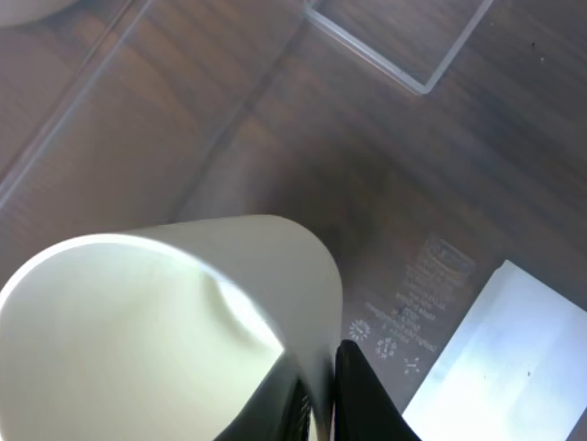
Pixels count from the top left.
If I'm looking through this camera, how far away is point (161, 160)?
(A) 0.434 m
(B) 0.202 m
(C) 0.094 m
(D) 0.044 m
B
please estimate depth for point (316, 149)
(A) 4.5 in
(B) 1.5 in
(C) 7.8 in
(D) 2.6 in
C
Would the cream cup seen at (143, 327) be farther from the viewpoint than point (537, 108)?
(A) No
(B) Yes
A
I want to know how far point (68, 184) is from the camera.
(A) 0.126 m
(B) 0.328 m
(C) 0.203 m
C
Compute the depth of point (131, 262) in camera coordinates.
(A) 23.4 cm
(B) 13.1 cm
B
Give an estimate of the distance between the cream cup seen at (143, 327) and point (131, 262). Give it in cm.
2.4 cm
